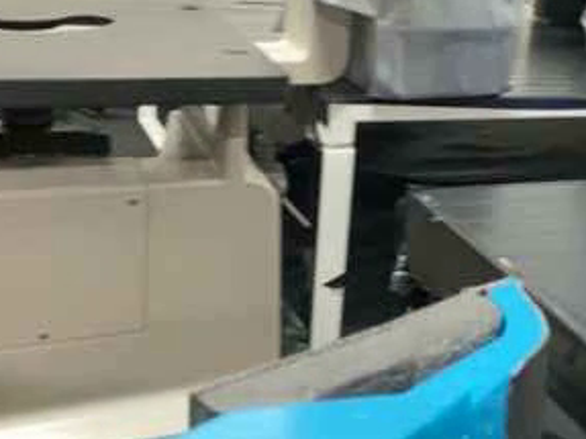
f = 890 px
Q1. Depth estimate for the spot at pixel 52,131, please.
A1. 425 mm

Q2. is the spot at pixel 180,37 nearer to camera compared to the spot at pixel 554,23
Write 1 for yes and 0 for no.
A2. 1

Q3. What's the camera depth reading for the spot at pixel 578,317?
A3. 242 mm

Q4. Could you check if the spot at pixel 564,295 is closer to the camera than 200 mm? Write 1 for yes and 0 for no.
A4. 0

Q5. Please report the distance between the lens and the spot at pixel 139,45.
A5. 398 mm

